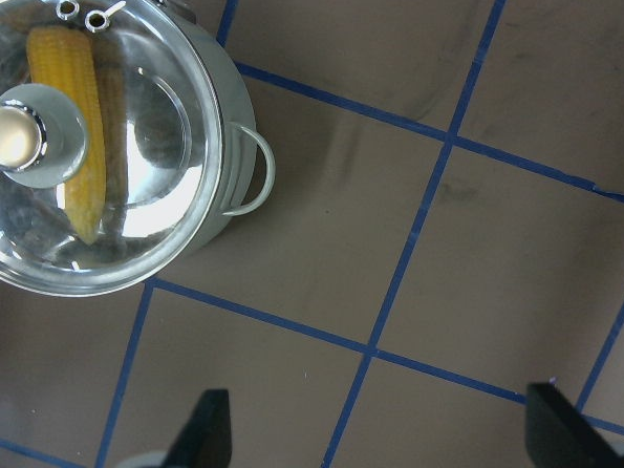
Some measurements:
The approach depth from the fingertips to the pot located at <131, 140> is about 10 inches.
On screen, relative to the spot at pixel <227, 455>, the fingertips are higher.
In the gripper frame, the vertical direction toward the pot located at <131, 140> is up.
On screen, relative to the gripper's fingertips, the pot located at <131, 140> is higher.
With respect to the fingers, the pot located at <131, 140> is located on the left.
